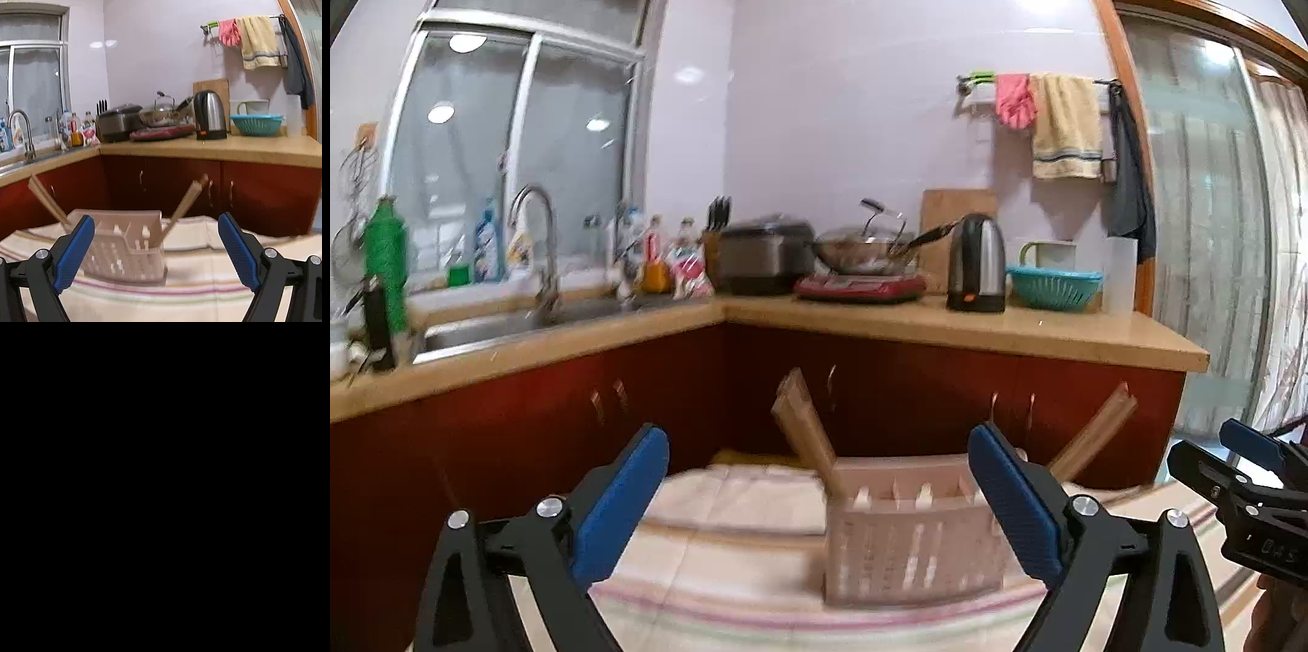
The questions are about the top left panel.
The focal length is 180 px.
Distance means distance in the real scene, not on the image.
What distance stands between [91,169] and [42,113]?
2.963 ft

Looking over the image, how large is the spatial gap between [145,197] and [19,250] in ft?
2.088

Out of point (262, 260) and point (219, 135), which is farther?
point (219, 135)

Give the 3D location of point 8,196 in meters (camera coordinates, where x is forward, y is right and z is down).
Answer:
(0.581, -0.703, 0.154)

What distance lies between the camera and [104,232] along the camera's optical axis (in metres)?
0.256

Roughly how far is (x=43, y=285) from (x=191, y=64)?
133.6cm

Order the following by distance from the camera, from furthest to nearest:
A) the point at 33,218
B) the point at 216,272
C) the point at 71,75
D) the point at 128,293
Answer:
the point at 71,75 > the point at 33,218 > the point at 216,272 > the point at 128,293

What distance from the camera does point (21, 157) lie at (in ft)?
3.425

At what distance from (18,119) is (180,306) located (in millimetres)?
1539

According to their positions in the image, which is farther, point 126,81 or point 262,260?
point 126,81

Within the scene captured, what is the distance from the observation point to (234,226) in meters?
0.100

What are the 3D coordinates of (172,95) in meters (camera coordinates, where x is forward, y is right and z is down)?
(1.286, 0.090, -0.497)

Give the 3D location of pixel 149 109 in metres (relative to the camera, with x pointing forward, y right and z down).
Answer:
(0.966, -0.063, -0.289)

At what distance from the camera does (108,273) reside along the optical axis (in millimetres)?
291

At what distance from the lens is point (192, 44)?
106.9 cm

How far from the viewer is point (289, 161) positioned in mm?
440

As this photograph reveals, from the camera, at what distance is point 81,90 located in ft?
4.770

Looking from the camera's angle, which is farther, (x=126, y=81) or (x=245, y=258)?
(x=126, y=81)

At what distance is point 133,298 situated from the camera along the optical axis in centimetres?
25.7

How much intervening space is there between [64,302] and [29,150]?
45.07 inches

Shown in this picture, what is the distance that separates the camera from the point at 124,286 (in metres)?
0.286

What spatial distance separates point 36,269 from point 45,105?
5.683 feet

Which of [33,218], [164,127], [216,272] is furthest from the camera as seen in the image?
[164,127]
